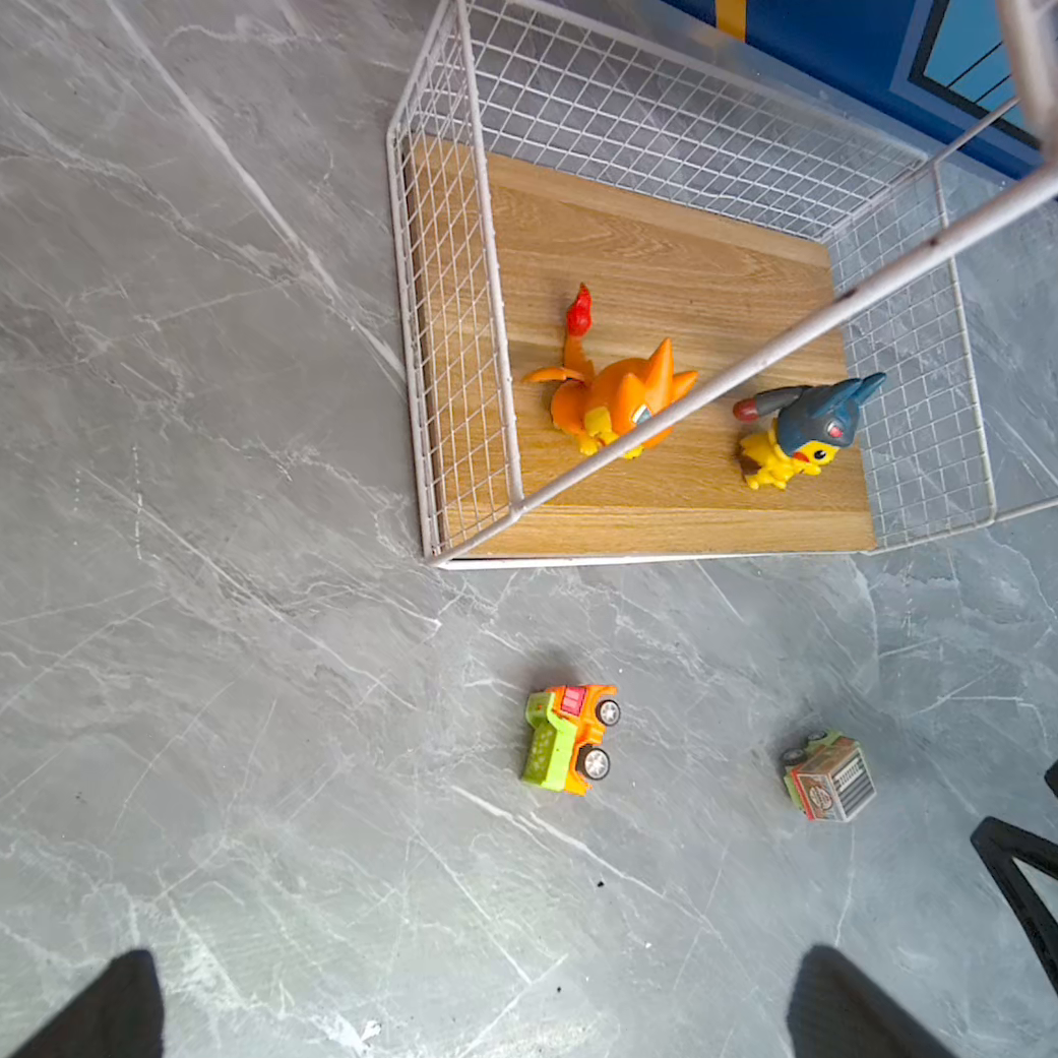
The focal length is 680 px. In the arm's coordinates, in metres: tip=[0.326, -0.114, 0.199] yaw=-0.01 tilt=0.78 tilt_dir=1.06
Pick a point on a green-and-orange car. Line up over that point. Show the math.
Green-and-orange car: at (571, 713)
Going straight down, the gripper lands at: (262, 838)
Gap right in the image ≈ 0.123 m
Gap up in the image ≈ 0.044 m
Image right, in the arm's axes = (cos(yaw), sin(yaw)) = (cos(-0.01), sin(-0.01)) = (1.000, -0.010)
Image up, in the arm's axes = (-sin(yaw), cos(yaw)) = (0.010, 1.000)
Move = gap right × image right + gap up × image up = 0.123 × (1.000, -0.010) + 0.044 × (0.010, 1.000) = (0.123, 0.043) m
New position = tip + move = (0.326, -0.114) + (0.123, 0.043) = (0.449, -0.071) m
Length of the move = √(0.123² + 0.043²) = 0.130 m
Lined up to begin with (within 0.02 m)? 0.130 ≥ 0.02, so no
